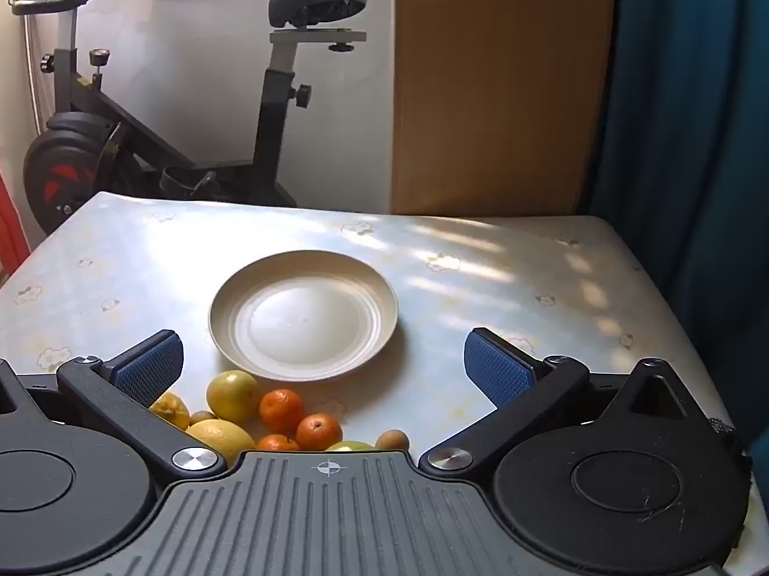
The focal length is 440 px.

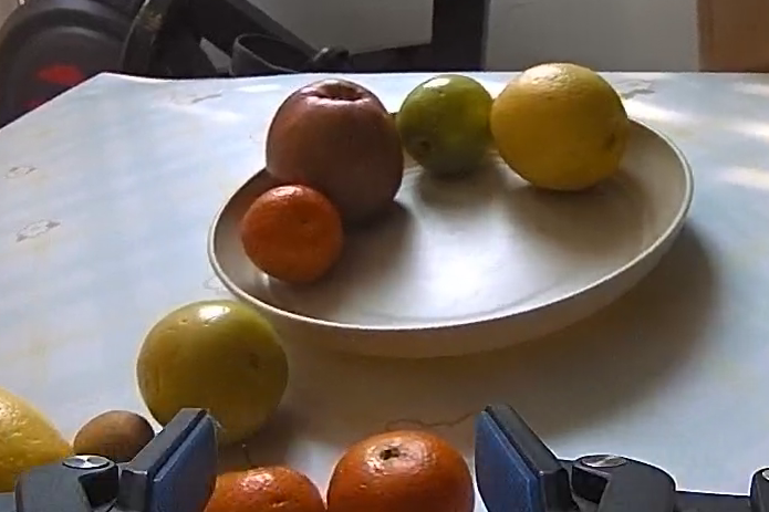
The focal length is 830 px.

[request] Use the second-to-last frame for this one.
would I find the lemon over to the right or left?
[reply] Left.
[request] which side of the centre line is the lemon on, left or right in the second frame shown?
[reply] Right.
